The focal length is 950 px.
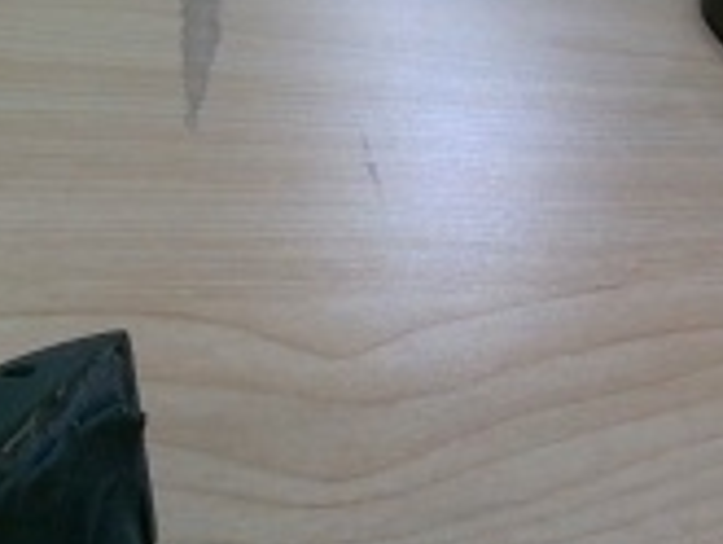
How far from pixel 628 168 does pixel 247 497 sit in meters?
0.120

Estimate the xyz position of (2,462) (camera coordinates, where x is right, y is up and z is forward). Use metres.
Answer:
(-0.026, -0.014, 0.073)

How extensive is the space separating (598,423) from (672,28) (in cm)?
15.5

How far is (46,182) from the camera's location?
19.1 cm

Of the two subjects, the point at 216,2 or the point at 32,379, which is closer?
the point at 32,379

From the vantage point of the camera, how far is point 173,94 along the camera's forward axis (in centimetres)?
21.7

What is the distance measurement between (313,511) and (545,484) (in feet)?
0.119

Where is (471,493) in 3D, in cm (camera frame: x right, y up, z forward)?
(1.7, -3.4, 14.3)

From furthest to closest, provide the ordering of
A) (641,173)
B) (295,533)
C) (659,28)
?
(659,28) → (641,173) → (295,533)

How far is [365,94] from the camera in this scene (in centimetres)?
22.5

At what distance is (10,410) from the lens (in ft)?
0.257

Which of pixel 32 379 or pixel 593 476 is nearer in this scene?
pixel 32 379

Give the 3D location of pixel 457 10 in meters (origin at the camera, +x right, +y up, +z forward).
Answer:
(0.027, 0.069, 0.260)

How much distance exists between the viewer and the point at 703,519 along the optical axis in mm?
142

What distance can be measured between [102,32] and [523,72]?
9.8cm

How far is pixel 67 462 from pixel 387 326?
0.094 metres

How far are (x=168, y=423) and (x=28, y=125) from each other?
0.083 m

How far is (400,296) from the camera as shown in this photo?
0.175 m

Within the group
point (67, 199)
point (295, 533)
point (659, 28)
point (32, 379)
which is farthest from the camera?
point (659, 28)

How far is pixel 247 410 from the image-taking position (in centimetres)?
15.3

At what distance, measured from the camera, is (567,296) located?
0.178 meters

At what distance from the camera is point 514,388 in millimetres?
160
